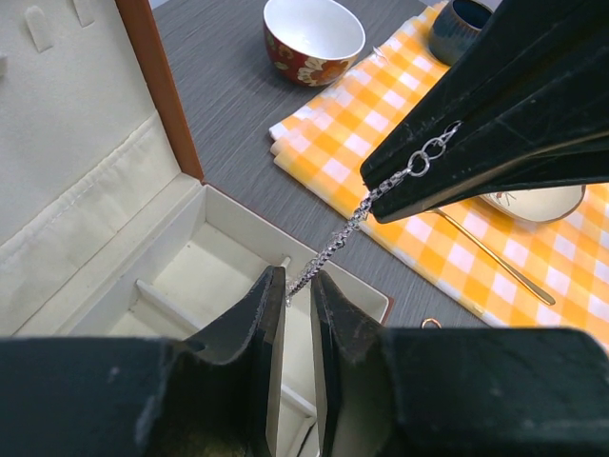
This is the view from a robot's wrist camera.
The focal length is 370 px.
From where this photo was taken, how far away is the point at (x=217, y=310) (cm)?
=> 29.9
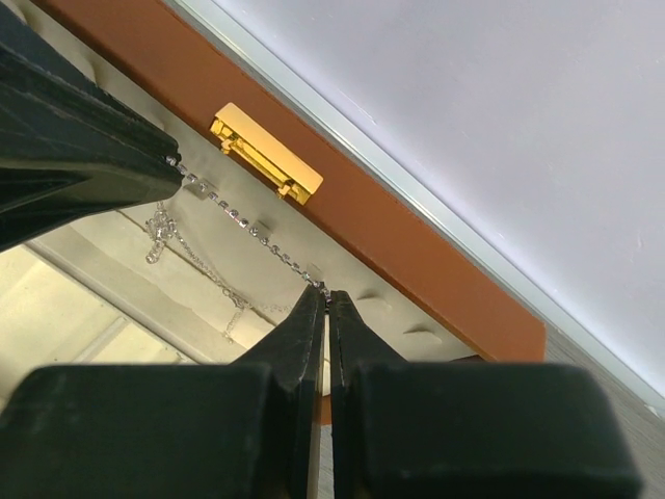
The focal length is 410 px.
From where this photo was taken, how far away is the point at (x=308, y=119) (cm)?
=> 37.6
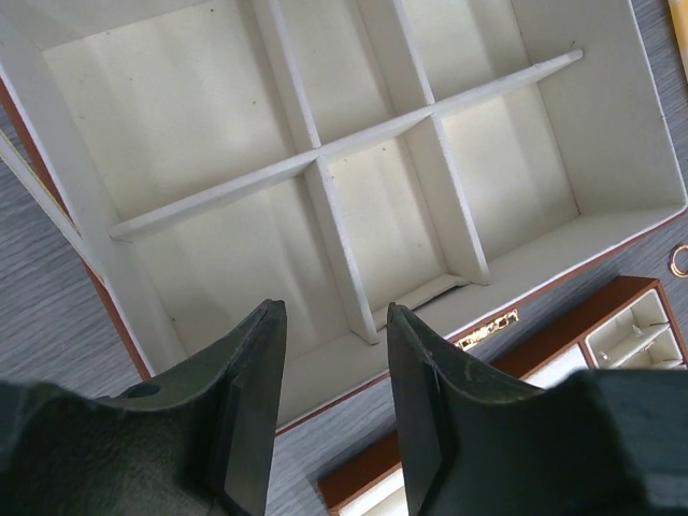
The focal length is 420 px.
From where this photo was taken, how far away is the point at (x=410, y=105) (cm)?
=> 19.0
